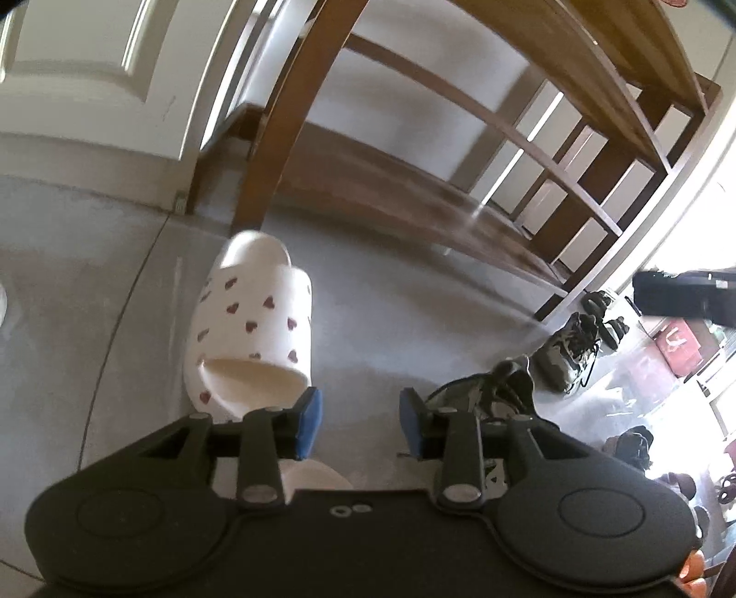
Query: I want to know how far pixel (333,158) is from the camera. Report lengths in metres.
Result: 0.481 metres
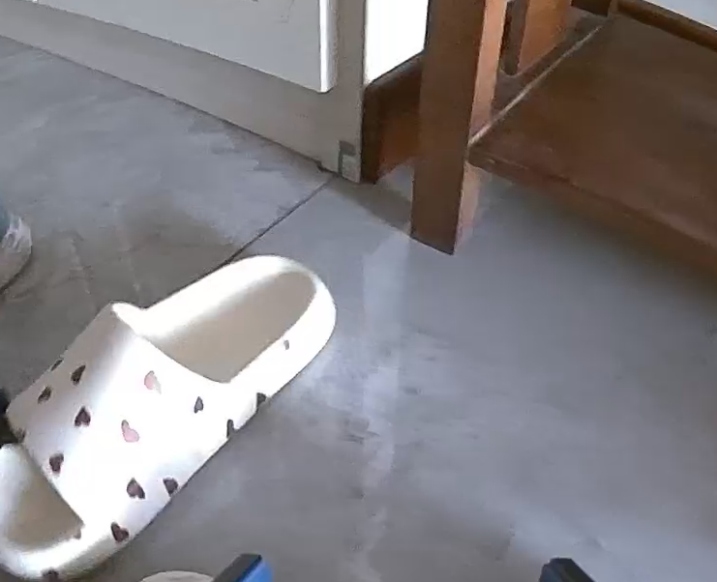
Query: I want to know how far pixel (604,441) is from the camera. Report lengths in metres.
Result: 0.372 metres
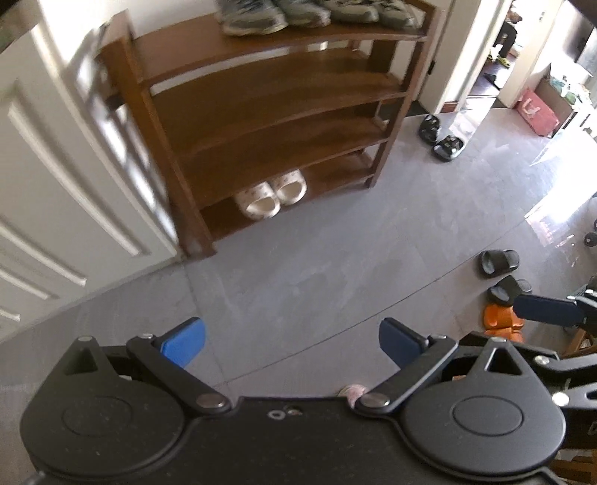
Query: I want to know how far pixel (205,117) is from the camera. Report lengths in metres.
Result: 0.517 metres
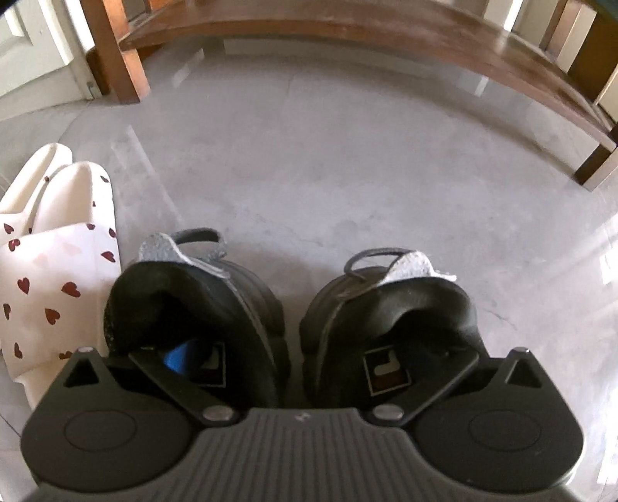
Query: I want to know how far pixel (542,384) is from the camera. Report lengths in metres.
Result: 0.056 metres
